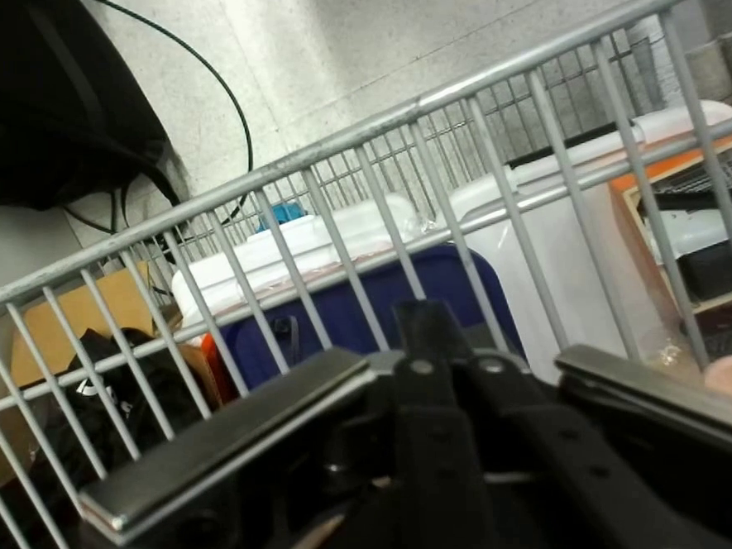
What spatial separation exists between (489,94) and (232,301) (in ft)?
1.413

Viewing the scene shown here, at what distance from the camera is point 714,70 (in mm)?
691

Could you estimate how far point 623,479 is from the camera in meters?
0.093

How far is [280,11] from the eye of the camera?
0.882m

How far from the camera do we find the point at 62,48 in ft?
2.506

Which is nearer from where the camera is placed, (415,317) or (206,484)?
(206,484)

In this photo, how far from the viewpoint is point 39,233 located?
849 millimetres

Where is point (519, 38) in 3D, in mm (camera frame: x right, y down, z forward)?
(208, -323, 853)

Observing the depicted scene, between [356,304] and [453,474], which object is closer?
[453,474]

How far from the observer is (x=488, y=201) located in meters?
0.609

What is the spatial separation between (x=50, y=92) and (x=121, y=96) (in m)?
0.172

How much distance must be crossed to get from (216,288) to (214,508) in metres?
0.589

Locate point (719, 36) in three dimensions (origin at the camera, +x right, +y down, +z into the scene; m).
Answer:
(0.375, -0.254, 0.681)

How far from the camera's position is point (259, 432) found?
0.354 ft

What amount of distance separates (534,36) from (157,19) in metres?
0.551

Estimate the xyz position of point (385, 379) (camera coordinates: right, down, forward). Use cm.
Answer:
(0.4, 2.2, 13.1)

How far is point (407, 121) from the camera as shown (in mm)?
200

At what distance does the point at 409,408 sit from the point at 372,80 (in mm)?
834

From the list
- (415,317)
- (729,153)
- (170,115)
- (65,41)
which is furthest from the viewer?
(170,115)

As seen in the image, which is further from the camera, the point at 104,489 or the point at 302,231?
the point at 302,231

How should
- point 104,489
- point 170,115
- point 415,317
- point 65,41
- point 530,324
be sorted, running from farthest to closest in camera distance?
point 170,115 → point 65,41 → point 530,324 → point 415,317 → point 104,489

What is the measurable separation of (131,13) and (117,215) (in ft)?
1.018

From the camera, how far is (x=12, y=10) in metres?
0.696
